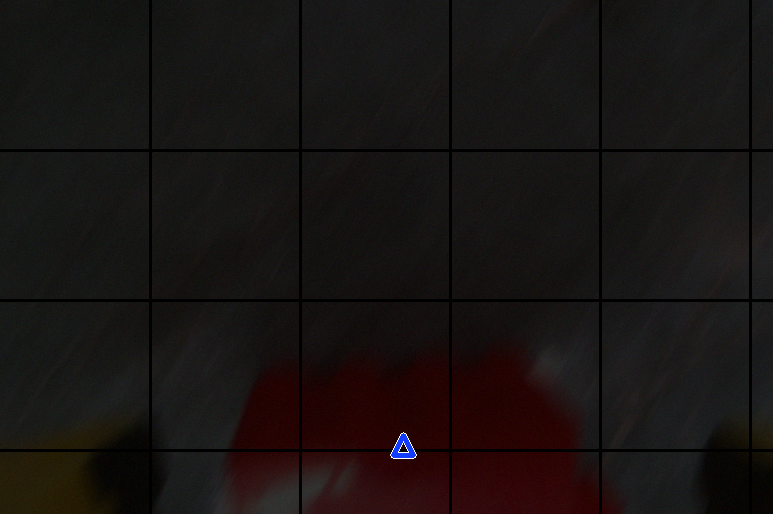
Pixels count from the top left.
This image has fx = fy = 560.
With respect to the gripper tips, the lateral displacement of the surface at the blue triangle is 0.2 in left.
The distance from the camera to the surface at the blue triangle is 3.9 in.
